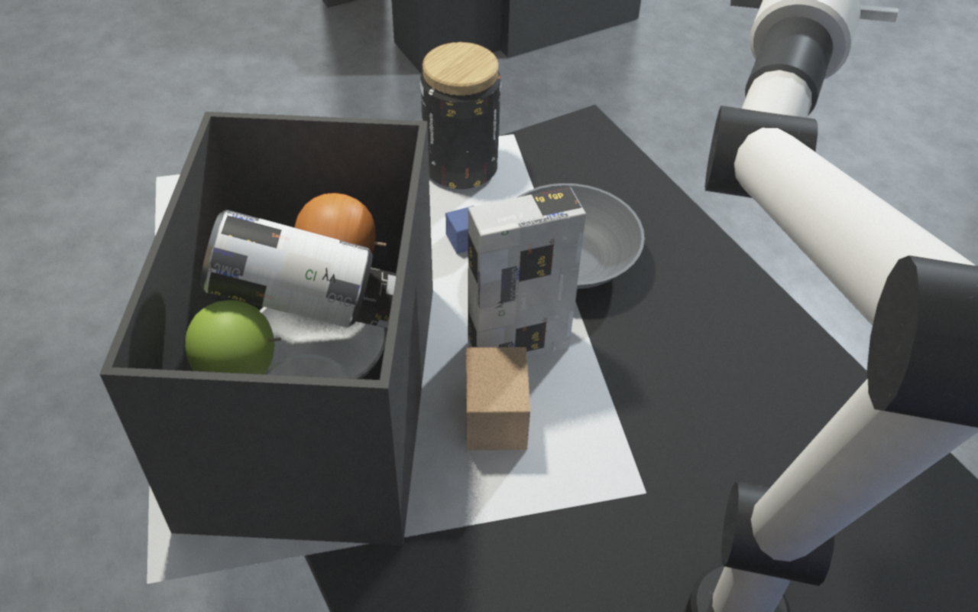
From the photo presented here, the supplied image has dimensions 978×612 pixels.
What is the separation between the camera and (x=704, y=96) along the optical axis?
2.454 m

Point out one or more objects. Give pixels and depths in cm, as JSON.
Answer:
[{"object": "jar", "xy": [461, 114], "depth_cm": 105.4}, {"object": "can", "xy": [286, 269], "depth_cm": 73.5}]

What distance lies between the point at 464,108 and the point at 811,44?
1.390 feet

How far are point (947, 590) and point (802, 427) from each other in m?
0.185

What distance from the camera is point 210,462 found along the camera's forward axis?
746mm

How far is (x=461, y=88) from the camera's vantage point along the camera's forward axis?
1033 mm

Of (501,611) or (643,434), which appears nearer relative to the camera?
(501,611)

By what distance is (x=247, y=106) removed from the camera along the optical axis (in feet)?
7.849

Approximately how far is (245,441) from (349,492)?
0.316ft

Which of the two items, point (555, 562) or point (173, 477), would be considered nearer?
point (173, 477)

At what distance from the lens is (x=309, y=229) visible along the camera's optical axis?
0.819m

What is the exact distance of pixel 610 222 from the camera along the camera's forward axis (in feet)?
3.538

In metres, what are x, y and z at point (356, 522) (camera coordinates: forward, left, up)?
(0.803, 0.110, -0.179)

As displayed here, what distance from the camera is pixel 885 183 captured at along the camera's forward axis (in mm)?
2240

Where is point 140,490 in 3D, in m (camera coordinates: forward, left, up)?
(1.659, 0.595, -0.316)

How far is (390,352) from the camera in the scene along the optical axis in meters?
0.688

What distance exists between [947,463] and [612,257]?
0.386 meters

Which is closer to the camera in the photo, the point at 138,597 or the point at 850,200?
the point at 850,200
